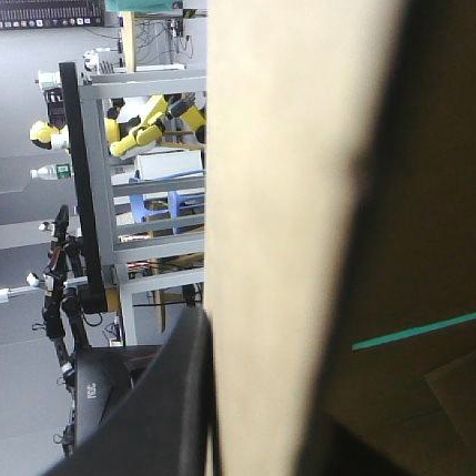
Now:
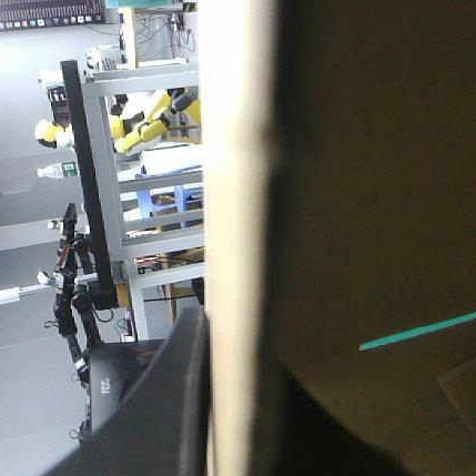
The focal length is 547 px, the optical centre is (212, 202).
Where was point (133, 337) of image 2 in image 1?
[121, 342]
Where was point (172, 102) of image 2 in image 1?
[169, 108]
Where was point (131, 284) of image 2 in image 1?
[121, 289]
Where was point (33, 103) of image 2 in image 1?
[29, 103]
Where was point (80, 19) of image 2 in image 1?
[79, 21]
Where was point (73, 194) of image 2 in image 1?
[66, 196]
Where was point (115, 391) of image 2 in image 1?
[102, 396]
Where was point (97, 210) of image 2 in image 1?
[89, 213]
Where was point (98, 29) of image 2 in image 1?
[96, 32]
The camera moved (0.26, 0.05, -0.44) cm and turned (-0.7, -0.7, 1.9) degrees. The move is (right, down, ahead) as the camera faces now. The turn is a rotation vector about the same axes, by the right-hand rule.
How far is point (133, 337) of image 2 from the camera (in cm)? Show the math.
In image 1: (121, 342)
Lens distortion: small
Corrected for the turn = (121, 342) rotated by (0.7, 0.7, -1.9) degrees = (133, 337)
Disparity in x = 133 - 133 = 0 px, too small to triangulate
Estimated depth: about 229.3 cm
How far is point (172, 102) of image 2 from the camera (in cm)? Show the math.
In image 1: (169, 108)
Lens distortion: small
Corrected for the turn = (169, 108) rotated by (0.7, 0.7, -1.9) degrees = (172, 103)
Disparity in y = 103 - 102 = 1 px, too small to triangulate
Estimated depth: about 347.3 cm
